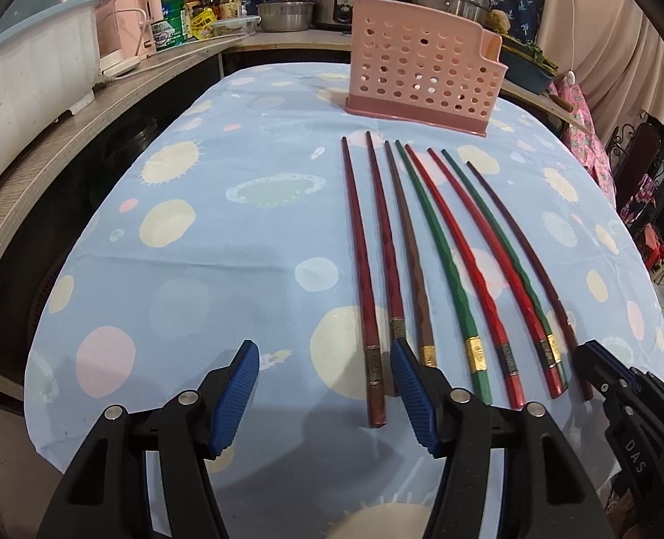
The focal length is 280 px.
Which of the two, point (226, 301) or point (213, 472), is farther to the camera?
point (226, 301)

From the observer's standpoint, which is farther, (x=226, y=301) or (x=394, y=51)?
(x=394, y=51)

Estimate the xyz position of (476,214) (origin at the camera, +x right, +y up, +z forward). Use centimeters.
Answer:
(11.4, 4.3, 19.2)

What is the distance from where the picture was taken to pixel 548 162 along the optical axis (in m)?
0.28

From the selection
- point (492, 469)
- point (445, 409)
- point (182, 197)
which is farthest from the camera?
point (182, 197)

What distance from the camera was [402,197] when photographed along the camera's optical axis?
0.644 ft

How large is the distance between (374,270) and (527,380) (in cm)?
11.8

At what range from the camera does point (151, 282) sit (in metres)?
0.14

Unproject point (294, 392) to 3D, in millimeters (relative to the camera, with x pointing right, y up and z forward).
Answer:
(-17, -57, 118)

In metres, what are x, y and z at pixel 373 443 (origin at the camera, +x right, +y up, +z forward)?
(0.020, -0.079, 0.106)

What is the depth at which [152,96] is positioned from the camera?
0.37 m

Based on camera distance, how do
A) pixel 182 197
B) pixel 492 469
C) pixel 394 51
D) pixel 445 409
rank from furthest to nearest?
pixel 394 51, pixel 182 197, pixel 492 469, pixel 445 409

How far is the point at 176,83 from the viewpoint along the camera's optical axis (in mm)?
398

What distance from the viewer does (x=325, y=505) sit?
8.7 centimetres

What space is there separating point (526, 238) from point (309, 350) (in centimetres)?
19.4

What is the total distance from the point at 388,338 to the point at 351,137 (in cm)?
19.7

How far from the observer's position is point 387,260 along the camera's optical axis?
164 millimetres

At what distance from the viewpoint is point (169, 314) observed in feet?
0.44

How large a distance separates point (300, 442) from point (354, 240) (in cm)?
11.9

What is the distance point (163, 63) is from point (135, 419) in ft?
1.62

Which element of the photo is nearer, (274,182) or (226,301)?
(226,301)

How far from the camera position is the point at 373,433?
10.9cm

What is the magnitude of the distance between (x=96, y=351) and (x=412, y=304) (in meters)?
0.19
